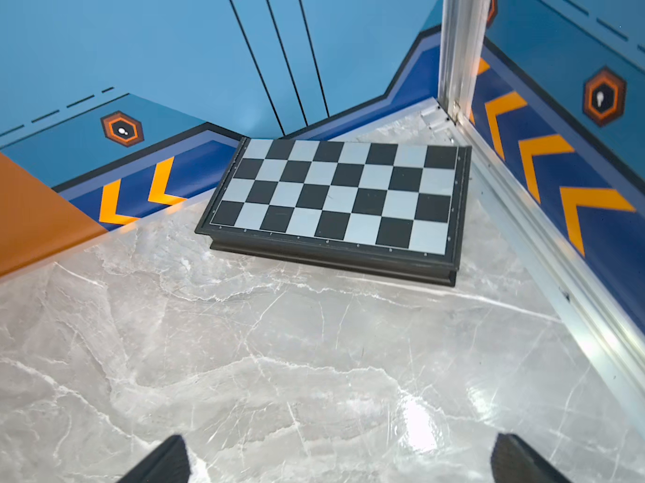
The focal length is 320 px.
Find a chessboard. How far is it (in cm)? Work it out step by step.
Position in the image: (331, 203)
Edges: (324, 265), (343, 142)
Size in the image = √((343 - 324)² + (265 - 142)²) = 124 px
True size ≈ 15.8 cm
Depth = focal length × true size / size in the image = 320 × 15.8 / 124 = 40.8 cm
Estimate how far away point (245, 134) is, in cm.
46.0
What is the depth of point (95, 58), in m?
0.337
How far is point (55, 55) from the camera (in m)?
0.325
